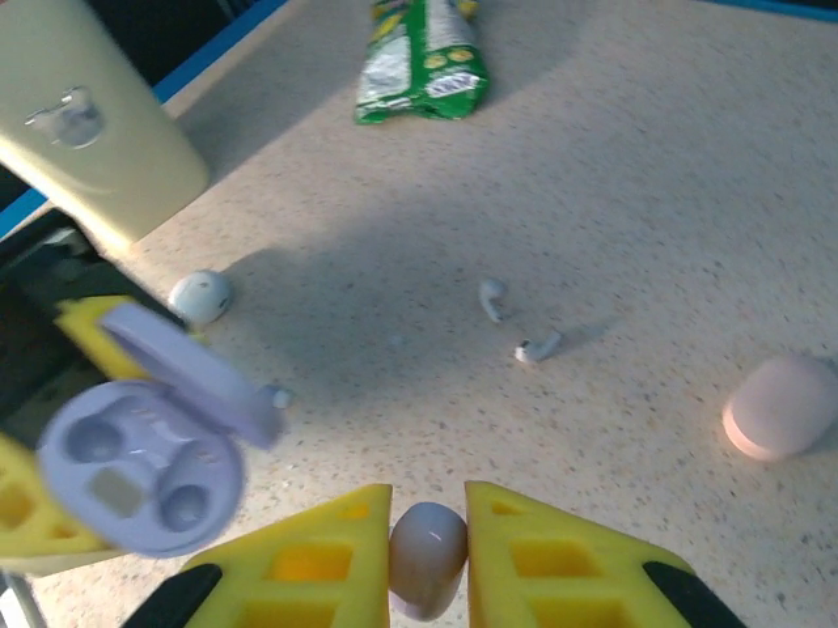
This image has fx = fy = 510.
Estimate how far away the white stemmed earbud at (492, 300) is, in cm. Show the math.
Real size ≈ 3.1 cm
Opposite edges: (492, 278), (492, 321)
Size in the image = 321 - 278 = 43 px
Depth = focal length * real size / size in the image = 510 * 3.1 / 43 = 36.8 cm
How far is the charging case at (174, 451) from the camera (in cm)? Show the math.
Real size ≈ 5.7 cm
Opposite edges: (77, 396), (242, 490)
Size in the image = sqrt((242 - 77)^2 + (490 - 396)^2) = 190 px
Depth = focal length * real size / size in the image = 510 * 5.7 / 190 = 15.3 cm
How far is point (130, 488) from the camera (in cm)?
14.1
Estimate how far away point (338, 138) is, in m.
0.489
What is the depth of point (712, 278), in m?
0.328
